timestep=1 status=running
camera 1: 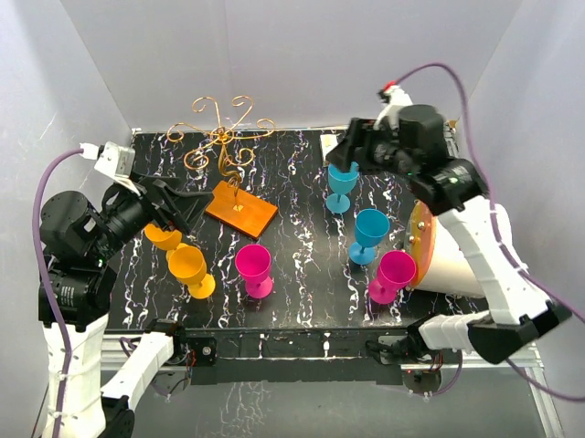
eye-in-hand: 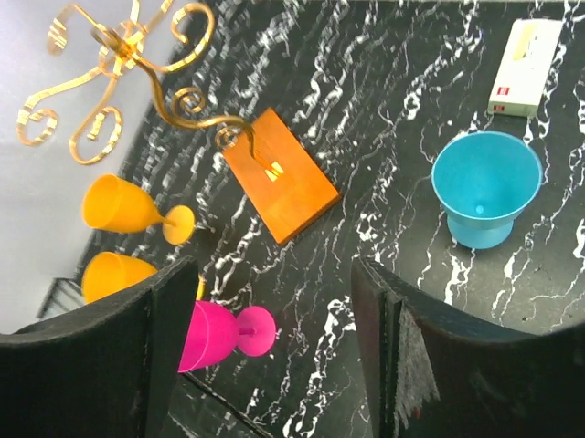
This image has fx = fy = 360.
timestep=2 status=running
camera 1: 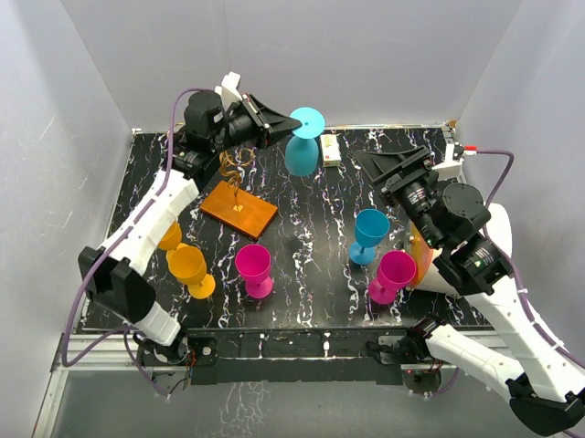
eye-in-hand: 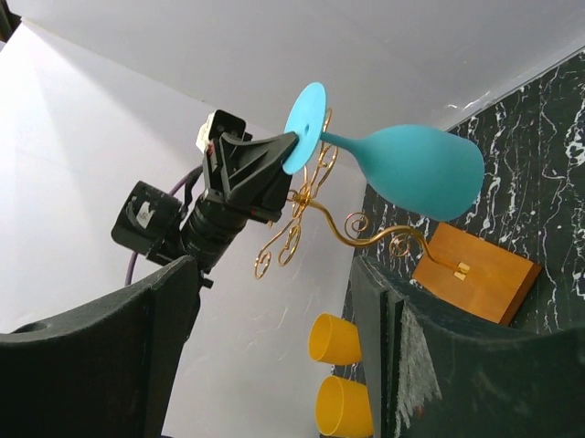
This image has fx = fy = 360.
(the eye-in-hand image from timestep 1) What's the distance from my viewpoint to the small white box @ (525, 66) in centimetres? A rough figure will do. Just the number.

44

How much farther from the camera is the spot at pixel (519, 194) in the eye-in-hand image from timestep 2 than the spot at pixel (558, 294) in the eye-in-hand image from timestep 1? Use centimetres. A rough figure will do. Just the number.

16

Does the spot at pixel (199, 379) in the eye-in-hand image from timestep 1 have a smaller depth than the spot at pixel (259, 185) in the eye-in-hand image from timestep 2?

no

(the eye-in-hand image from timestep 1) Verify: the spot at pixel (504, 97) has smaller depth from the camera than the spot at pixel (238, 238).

yes

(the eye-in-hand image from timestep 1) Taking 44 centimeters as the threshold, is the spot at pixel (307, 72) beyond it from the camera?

yes

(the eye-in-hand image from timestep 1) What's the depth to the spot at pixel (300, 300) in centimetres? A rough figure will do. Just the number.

53

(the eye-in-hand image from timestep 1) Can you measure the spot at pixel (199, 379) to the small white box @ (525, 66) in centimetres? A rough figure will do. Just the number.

64

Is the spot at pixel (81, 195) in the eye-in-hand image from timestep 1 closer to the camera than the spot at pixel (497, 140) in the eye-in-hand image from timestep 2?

no

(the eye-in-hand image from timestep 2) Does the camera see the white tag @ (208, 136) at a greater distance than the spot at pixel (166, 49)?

no

